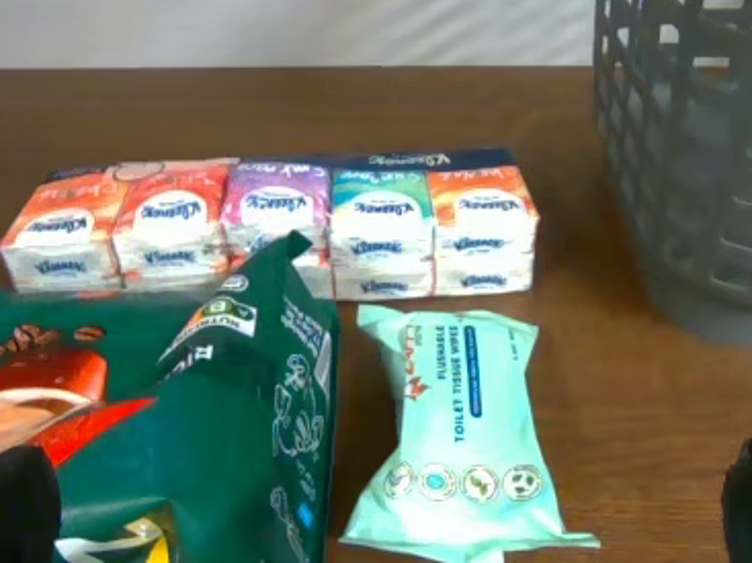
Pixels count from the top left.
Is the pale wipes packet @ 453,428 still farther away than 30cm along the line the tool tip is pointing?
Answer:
no
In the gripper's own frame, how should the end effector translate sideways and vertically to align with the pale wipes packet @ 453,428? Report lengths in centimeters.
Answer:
right: 2.0 and down: 10.2
